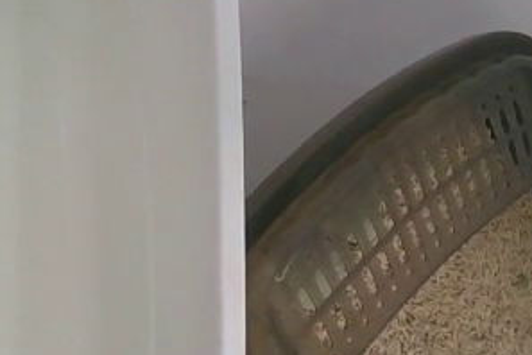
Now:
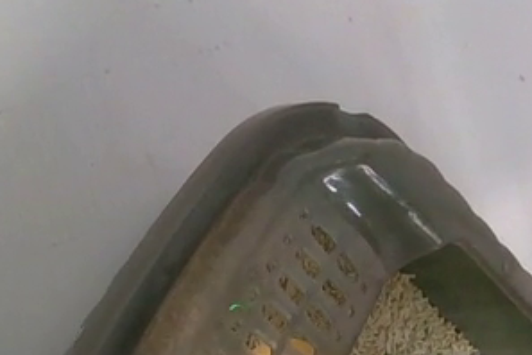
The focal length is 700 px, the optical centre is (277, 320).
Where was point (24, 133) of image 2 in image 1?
[332, 23]
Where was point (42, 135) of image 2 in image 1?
[341, 28]
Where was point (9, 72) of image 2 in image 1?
out of view
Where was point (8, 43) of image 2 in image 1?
out of view
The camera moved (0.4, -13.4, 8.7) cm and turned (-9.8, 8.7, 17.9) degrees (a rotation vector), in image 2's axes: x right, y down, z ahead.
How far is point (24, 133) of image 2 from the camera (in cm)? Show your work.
In image 1: (332, 23)
Lens distortion: small
Corrected for the turn = (332, 23) rotated by (9.8, -8.7, -17.9) degrees = (103, -119)
Shift in y = -119 - 133 = -252 px
Pixels from centre = -119 - 320 = -439 px
Depth = (focal length × move down - pixels from centre × move ahead) / shift = (700 × (-13.4) - (-439) × 8.7) / (-252) = (-9380 - (-3819.3)) / (-252) = -5560.7 / (-252) = 22.1 cm
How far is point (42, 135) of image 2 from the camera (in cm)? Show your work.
In image 1: (341, 28)
Lens distortion: small
Corrected for the turn = (341, 28) rotated by (9.8, -8.7, -17.9) degrees = (115, -115)
Shift in y = -115 - 135 = -250 px
Pixels from centre = -115 - 320 = -435 px
Depth = (focal length × move down - pixels from centre × move ahead) / shift = (700 × (-13.4) - (-435) × 8.7) / (-250) = (-9380 - (-3784.5)) / (-250) = -5595.5 / (-250) = 22.4 cm
